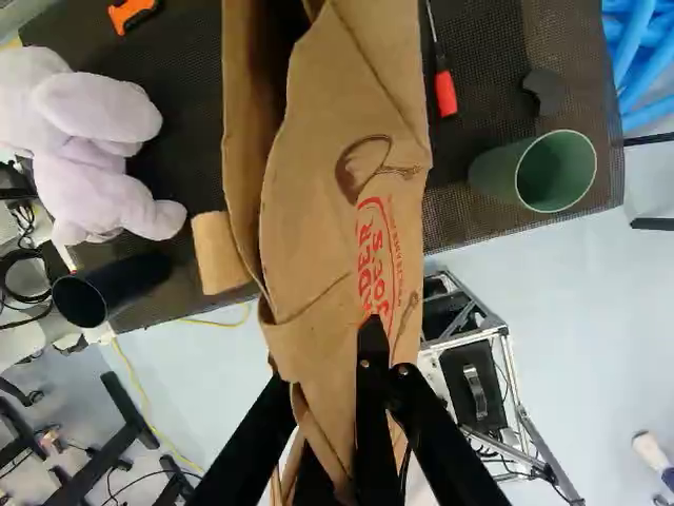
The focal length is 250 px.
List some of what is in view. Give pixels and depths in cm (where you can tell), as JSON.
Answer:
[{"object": "bag", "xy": [342, 137]}, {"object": "red-handled screwdriver", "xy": [445, 93], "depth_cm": 38.7}]

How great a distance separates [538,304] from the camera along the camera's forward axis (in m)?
1.162

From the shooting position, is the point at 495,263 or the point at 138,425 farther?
the point at 138,425

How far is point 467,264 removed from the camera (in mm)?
1133

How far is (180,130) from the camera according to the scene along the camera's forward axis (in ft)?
1.484

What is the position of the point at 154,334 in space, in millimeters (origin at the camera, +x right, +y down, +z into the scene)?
(-1039, 381, 1358)

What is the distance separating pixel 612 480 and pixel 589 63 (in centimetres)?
227.2

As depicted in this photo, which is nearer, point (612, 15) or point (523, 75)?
point (523, 75)

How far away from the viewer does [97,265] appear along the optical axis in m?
0.540

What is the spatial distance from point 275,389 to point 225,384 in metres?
1.578

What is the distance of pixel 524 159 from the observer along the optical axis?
0.378 metres

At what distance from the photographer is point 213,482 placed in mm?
81

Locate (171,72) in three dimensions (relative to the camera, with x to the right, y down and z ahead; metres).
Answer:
(-0.302, -0.332, 0.426)

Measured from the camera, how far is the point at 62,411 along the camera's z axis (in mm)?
1586

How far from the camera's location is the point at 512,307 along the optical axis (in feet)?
3.860

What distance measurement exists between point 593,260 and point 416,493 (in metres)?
1.242

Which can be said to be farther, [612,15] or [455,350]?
[612,15]

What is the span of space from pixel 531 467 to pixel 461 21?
3.030ft
